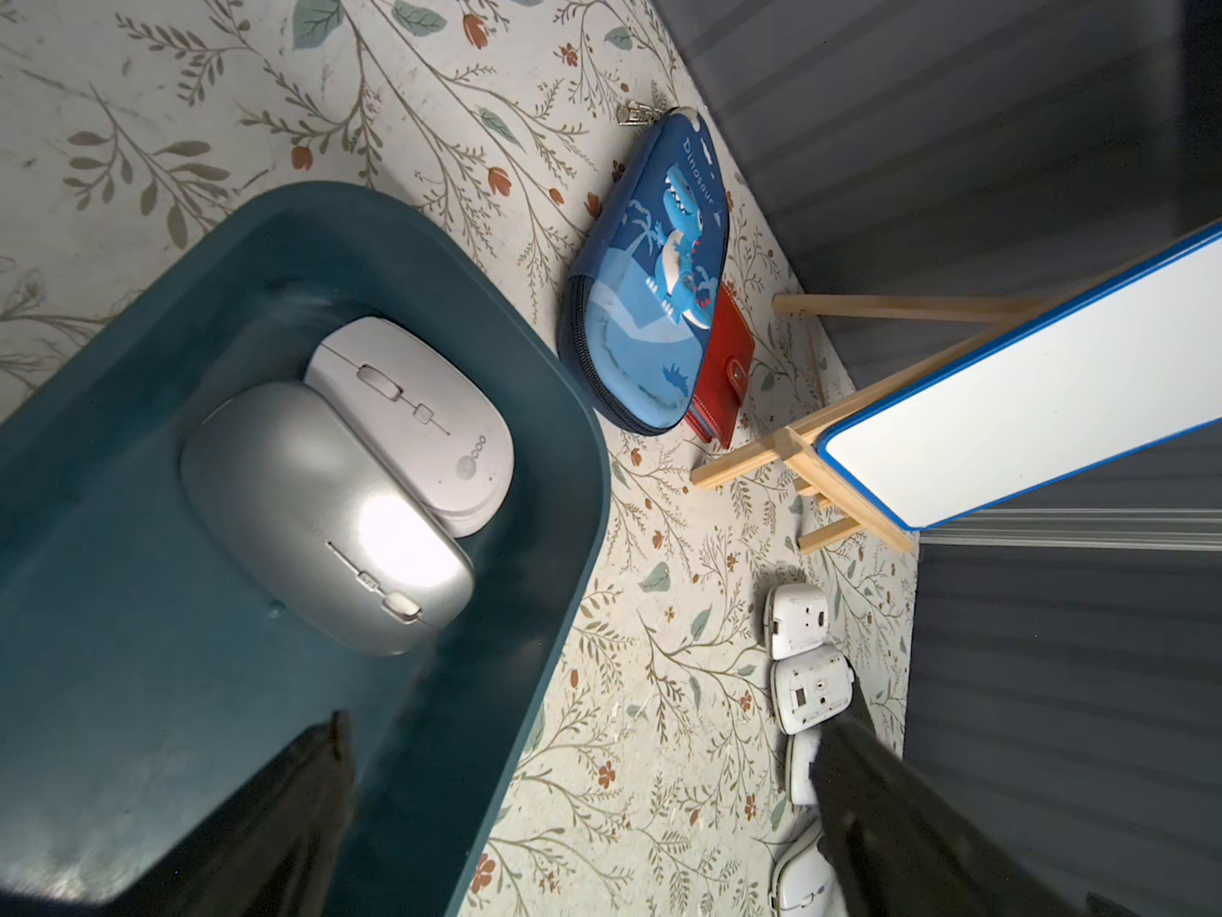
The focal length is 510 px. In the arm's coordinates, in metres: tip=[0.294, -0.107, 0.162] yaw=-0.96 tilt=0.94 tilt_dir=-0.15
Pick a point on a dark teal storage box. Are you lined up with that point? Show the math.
Dark teal storage box: at (43, 635)
Spot straight below the gripper: (317, 642)
Gap right in the picture ≈ -0.076 m
Gap up in the picture ≈ 0.010 m
Picture right, in the arm's axes = (cos(yaw), sin(yaw)) = (cos(-0.96), sin(-0.96)) = (0.574, -0.819)
Picture up, in the arm's axes = (-sin(yaw), cos(yaw)) = (0.819, 0.574)
Move = gap right · picture right + gap up · picture up = -0.076 · (0.574, -0.819) + 0.010 · (0.819, 0.574) = (-0.035, 0.068) m
New position = tip + move = (0.294, -0.107) + (-0.035, 0.068) = (0.259, -0.039) m
Distance to move = √((-0.035)² + 0.068²) = 0.076 m
Lined up (within 0.02 m)? 0.076 ≥ 0.02, so no
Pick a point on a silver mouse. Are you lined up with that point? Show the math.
Silver mouse: at (327, 516)
Spot straight below the gripper: (317, 642)
Gap right in the picture ≈ -0.012 m
Gap up in the picture ≈ 0.044 m
Picture right, in the arm's axes = (cos(yaw), sin(yaw)) = (cos(-0.96), sin(-0.96)) = (0.574, -0.819)
Picture up, in the arm's axes = (-sin(yaw), cos(yaw)) = (0.819, 0.574)
Move = gap right · picture right + gap up · picture up = -0.012 · (0.574, -0.819) + 0.044 · (0.819, 0.574) = (0.029, 0.035) m
New position = tip + move = (0.294, -0.107) + (0.029, 0.035) = (0.323, -0.072) m
Distance to move = √(0.029² + 0.035²) = 0.045 m
Lined up (within 0.02 m)? 0.045 ≥ 0.02, so no
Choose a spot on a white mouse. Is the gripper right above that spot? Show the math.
White mouse: at (415, 421)
Spot straight below the gripper: (317, 642)
Gap right in the picture ≈ 0.020 m
Gap up in the picture ≈ 0.080 m
Picture right, in the arm's axes = (cos(yaw), sin(yaw)) = (cos(-0.96), sin(-0.96)) = (0.574, -0.819)
Picture up, in the arm's axes = (-sin(yaw), cos(yaw)) = (0.819, 0.574)
Move = gap right · picture right + gap up · picture up = 0.020 · (0.574, -0.819) + 0.080 · (0.819, 0.574) = (0.077, 0.030) m
New position = tip + move = (0.294, -0.107) + (0.077, 0.030) = (0.371, -0.077) m
Distance to move = √(0.077² + 0.030²) = 0.083 m
Lined up (within 0.02 m)? 0.083 ≥ 0.02, so no
